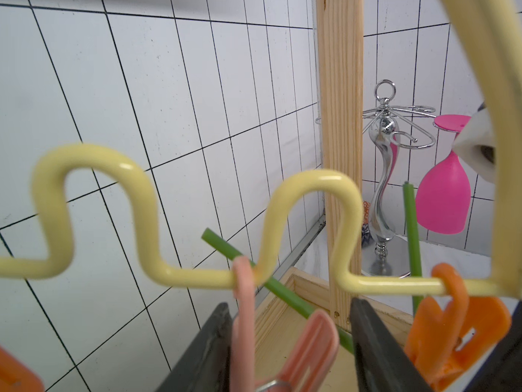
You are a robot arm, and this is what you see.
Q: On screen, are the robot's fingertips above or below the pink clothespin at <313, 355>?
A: Above.
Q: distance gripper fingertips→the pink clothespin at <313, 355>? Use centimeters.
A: 1.7 cm.
